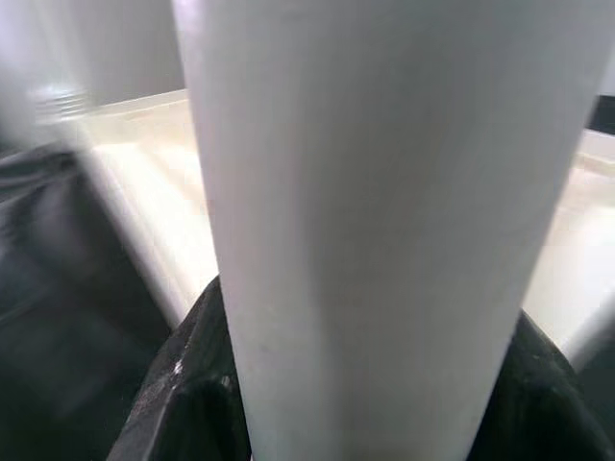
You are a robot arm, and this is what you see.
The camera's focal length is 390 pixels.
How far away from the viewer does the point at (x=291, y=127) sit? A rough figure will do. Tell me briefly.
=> Maybe 5 cm.
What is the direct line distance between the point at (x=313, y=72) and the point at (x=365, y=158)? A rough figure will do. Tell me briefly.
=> roughly 1 cm
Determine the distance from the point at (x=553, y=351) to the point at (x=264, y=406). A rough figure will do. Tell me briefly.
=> Best guess: 5 cm.
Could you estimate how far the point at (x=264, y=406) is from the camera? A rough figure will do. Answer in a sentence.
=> Its depth is about 6 cm.
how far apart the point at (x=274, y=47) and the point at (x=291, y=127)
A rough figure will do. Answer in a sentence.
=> That's roughly 1 cm.
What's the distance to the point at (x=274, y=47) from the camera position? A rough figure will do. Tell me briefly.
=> About 4 cm.
